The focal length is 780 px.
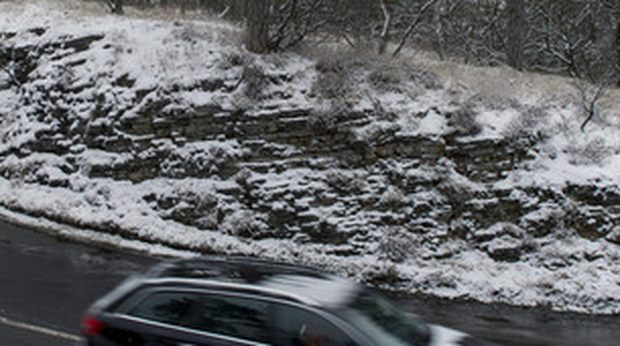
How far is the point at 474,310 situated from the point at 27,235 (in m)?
7.87

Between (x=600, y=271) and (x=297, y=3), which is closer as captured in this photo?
(x=600, y=271)

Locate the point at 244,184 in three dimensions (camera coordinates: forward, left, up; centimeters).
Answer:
(1485, 127, -21)

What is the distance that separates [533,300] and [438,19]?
1490 centimetres

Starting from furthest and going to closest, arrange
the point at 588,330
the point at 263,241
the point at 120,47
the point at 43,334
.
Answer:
the point at 120,47 → the point at 263,241 → the point at 588,330 → the point at 43,334

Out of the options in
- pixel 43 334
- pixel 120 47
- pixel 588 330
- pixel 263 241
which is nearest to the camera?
pixel 43 334

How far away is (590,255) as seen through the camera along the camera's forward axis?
1393cm

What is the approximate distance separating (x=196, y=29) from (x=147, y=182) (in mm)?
4424

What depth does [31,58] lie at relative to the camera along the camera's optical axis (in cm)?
1804

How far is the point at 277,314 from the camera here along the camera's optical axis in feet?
24.4

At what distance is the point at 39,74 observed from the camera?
17580 millimetres

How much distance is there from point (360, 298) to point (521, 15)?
47.2 feet

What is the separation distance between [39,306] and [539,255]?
8244 millimetres

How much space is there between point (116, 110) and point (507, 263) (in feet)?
26.6

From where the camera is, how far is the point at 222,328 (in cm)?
752

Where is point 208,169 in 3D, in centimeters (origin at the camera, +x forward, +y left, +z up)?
(1511, 201, 6)

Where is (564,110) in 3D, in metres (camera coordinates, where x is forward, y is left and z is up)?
(16.08, -4.78, 1.22)

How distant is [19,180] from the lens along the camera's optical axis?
15.8 metres

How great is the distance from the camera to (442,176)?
48.4 ft

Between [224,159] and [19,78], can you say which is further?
[19,78]

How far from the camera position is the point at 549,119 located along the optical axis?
15597mm

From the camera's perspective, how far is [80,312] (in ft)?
34.1

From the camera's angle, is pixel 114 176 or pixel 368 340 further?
pixel 114 176
